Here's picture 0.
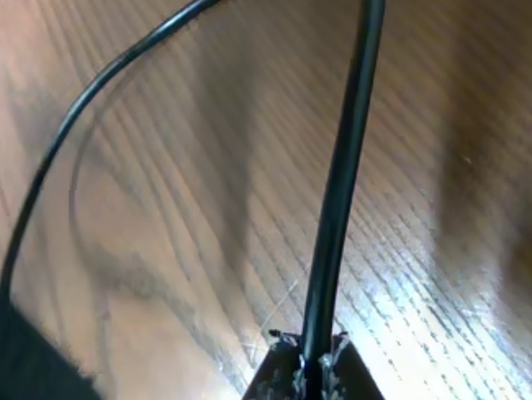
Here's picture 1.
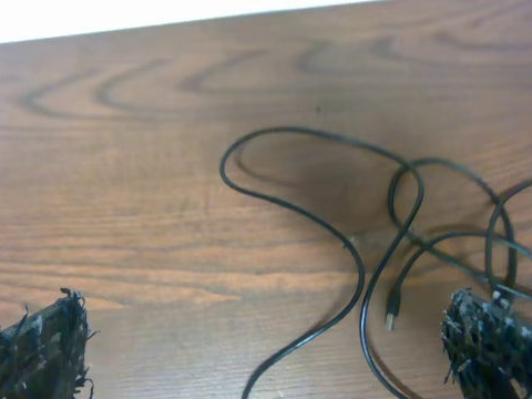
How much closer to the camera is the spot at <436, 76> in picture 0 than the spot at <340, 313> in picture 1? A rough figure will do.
179 mm
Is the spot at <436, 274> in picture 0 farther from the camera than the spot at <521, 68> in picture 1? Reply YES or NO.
NO
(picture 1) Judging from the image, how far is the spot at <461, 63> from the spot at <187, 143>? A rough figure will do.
322 mm
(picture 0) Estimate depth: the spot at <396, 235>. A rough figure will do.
143 mm
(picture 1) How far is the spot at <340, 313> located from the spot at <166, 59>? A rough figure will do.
349 mm
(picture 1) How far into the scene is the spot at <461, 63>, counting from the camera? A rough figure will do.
410 mm
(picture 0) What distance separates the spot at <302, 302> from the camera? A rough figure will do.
160 mm
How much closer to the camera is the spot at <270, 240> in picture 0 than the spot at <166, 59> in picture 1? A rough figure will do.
265 mm
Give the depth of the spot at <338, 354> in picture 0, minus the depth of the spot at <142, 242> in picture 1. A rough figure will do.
-268 mm
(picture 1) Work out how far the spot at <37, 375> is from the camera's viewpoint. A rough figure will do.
80 mm
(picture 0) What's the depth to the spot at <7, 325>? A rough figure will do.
79 mm
